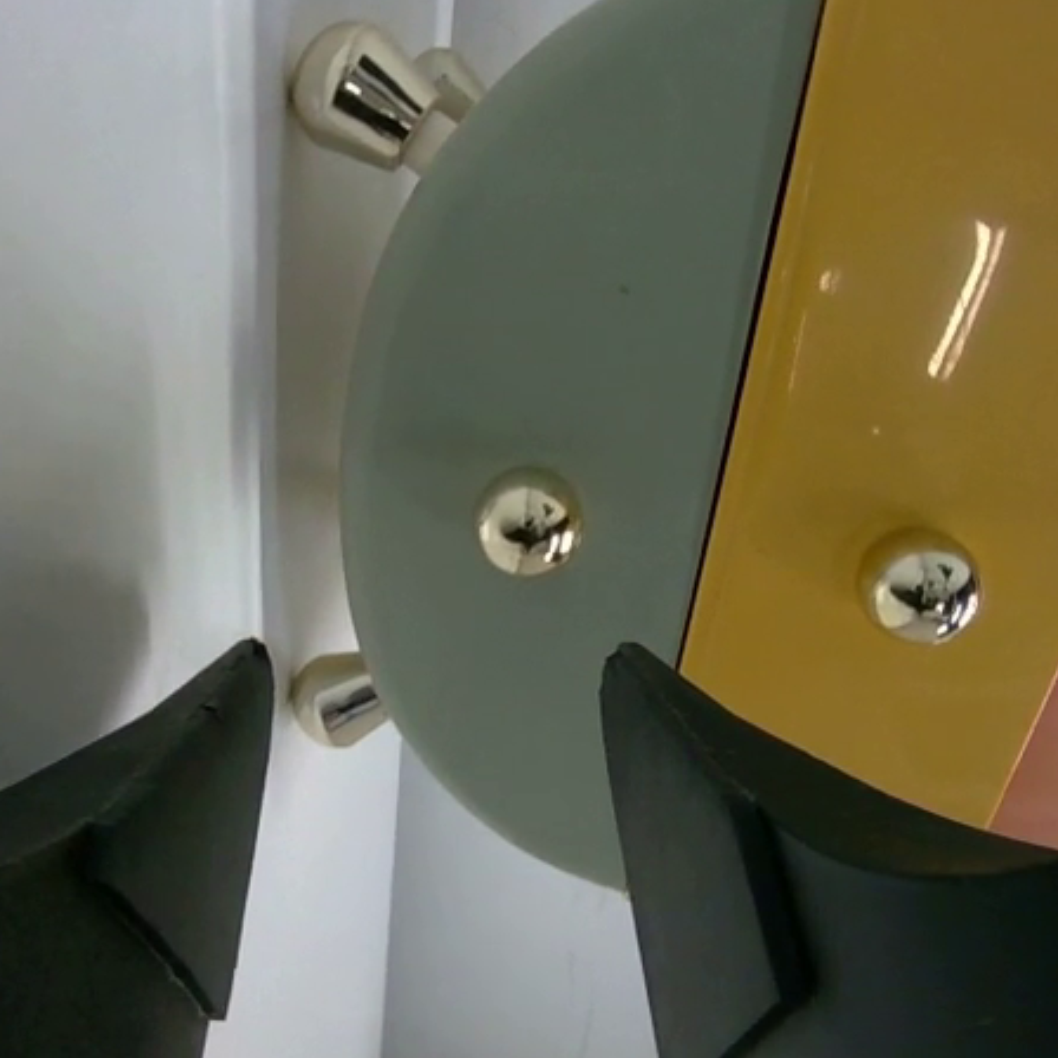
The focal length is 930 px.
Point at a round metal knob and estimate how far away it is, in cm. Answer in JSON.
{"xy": [922, 586], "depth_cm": 18.0}
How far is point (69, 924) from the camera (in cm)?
6.8
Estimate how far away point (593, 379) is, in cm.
18.6
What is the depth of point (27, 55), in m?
0.098
